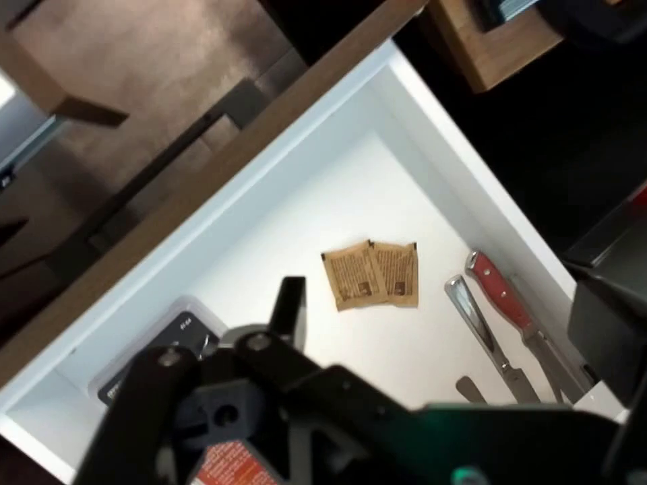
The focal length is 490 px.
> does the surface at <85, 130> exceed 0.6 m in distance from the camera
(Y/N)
Y.
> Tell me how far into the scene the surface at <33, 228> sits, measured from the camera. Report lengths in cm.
81.6 cm.
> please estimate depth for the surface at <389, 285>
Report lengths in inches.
18.3 in.
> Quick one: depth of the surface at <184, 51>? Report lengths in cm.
109.8 cm.
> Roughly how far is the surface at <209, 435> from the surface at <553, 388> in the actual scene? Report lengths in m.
0.457 m.
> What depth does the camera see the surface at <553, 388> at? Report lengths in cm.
48.0 cm.
